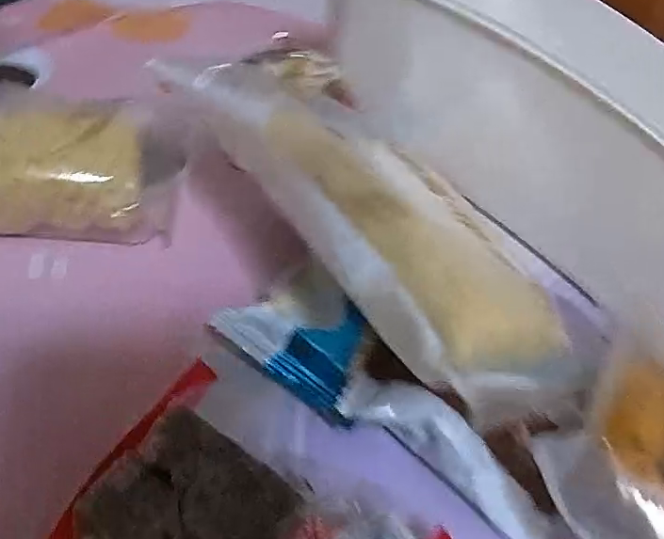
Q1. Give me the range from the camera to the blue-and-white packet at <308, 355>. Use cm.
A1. 16 cm

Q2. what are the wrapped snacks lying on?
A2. a pink and purple surface

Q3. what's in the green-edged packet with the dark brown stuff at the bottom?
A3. its edge is red, not green; it holds a dark brownish block

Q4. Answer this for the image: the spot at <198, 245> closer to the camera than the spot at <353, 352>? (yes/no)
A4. no

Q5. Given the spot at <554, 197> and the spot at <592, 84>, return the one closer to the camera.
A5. the spot at <592, 84>

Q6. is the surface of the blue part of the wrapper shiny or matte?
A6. shiny, like foil

